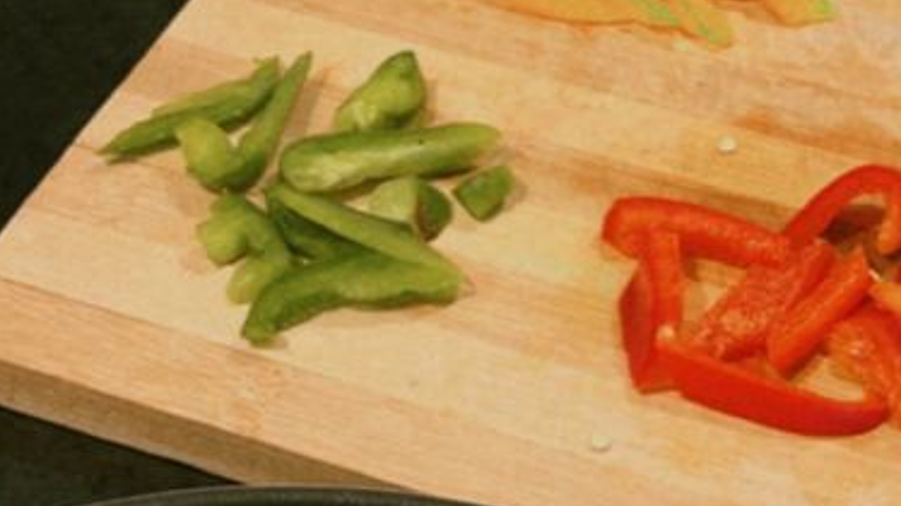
1. Is the surface at column 415, row 362 nearer than 100 centimetres to the camera or not?
yes
2. From where this photo was taken, how far away is the sliced red bell pepper at pixel column 764, row 393?
I'd say 72.5 centimetres.
3. I'd like to know the distance between the surface at column 820, row 312 and the sliced red bell pepper at pixel column 764, row 393.
~2.7 centimetres
4. At what distance from the camera does the surface at column 251, row 408 appear?
That's 73.1 centimetres.
5. I want to know how far the surface at column 820, row 312 is from the camera.
Depth: 74.2 centimetres.
6. Tell me the distance between the camera and the surface at column 776, row 391.
I'd estimate 72.5 centimetres.
